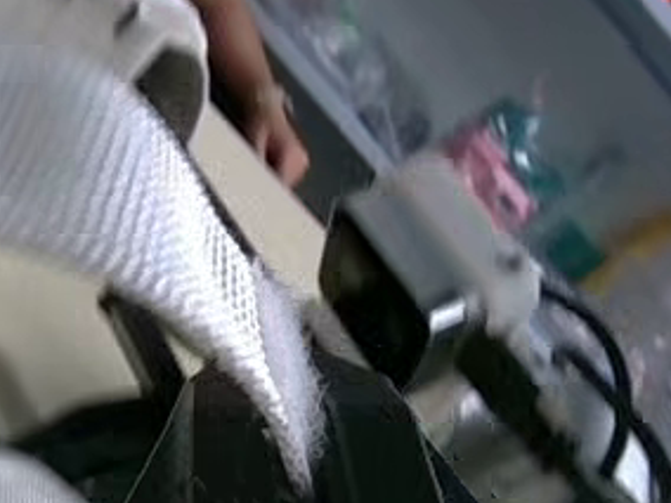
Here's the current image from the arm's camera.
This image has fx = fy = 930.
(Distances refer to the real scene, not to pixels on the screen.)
**Question:** Pixel (251, 412) to pixel (572, 468), how far? Reply in plain English.
**Answer:** Close to 18.5 cm.

**Question:** Which would the camera see as farther away: pixel (565, 435) or pixel (112, 159)? Reply in plain English.
**Answer:** Pixel (565, 435) is farther.

**Question:** What is the depth value of pixel (88, 407)? Reply in plain English.
**Answer:** About 22.4 cm.

**Question:** Am I right that pixel (572, 468) is closer to the camera than pixel (145, 478), or not? Return a boolean.
**Answer:** False

